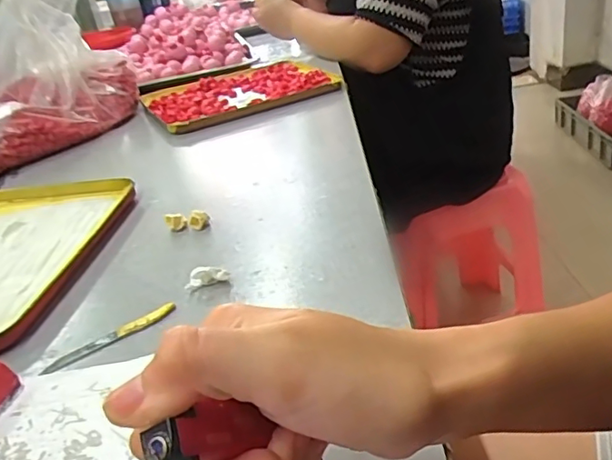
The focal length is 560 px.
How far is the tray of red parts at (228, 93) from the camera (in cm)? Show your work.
Edge pixels: (156, 119), (326, 71)
Actual size: about 25.9 cm
Size in the image = sqrt((326 - 156)^2 + (119 - 71)^2) = 177 px
Depth = focal length * actual size / size in the image = 560 * 25.9 / 177 = 81.9 cm
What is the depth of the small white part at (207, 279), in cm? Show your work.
Edge pixels: (184, 286), (230, 274)
Actual size: about 3.1 cm
Size in the image = sqrt((230 - 184)^2 + (286 - 274)^2) = 48 px
Depth = focal length * actual size / size in the image = 560 * 3.1 / 48 = 36.2 cm
